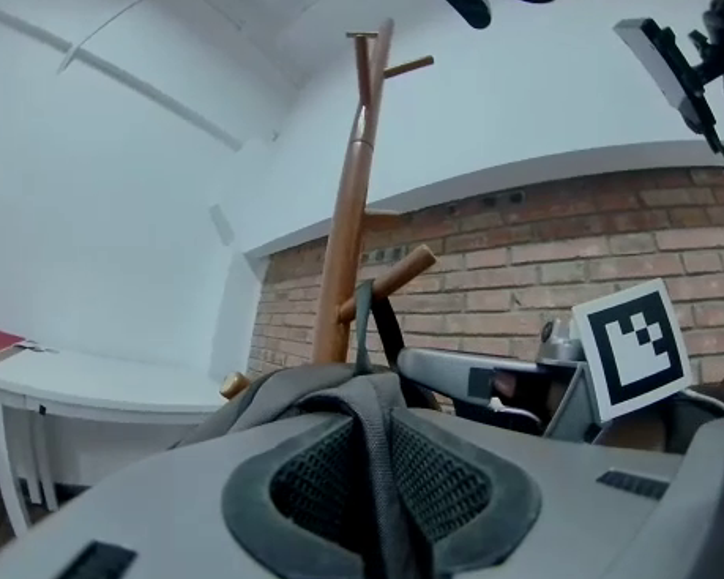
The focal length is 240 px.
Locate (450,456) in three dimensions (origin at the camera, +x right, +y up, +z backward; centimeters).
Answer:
(2.8, -5.4, -6.4)

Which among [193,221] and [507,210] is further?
[193,221]

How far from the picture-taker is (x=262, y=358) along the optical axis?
1.097 meters

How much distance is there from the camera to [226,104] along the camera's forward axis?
1211 mm

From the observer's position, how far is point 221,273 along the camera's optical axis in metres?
1.177

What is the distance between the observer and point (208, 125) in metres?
1.146

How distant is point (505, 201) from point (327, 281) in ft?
1.989

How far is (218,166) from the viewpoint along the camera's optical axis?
1.205m

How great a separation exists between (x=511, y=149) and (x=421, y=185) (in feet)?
0.799

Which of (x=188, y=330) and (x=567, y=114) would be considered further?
(x=188, y=330)

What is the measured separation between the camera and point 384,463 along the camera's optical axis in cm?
9.2

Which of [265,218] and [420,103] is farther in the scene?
[265,218]

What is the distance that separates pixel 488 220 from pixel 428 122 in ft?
1.216

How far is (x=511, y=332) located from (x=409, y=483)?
524mm

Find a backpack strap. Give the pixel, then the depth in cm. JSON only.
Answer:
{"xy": [384, 477], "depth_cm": 9.0}

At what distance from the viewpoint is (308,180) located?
3.243 ft

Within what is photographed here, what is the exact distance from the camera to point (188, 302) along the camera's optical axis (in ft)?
3.418

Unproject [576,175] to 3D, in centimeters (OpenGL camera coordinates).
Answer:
(51.9, 28.4, -42.3)
